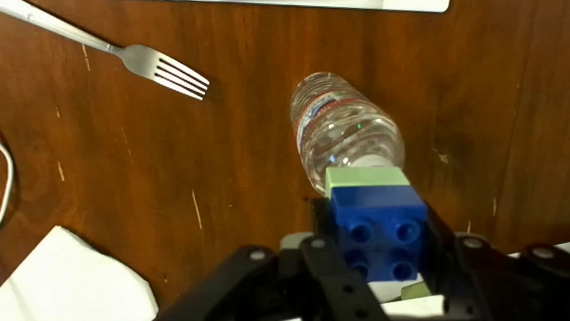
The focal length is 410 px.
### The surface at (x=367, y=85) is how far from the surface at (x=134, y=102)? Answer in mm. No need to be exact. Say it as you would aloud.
Two hundred sixteen millimetres.

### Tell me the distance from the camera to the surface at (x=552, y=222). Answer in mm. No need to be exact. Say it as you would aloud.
Four hundred fifty-six millimetres.

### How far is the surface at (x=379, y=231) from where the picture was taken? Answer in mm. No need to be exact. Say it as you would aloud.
One hundred forty-eight millimetres.

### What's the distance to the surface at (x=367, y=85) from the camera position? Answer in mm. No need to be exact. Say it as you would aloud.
Three hundred eighty-seven millimetres.

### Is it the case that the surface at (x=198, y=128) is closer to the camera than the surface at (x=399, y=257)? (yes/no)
No.

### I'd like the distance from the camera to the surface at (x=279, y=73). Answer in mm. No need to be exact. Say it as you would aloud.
Three hundred seventy-eight millimetres.

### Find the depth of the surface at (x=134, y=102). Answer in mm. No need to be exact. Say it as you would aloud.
Three hundred eighty millimetres.

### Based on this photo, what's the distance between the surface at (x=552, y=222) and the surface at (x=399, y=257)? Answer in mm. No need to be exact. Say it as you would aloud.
Four hundred five millimetres.

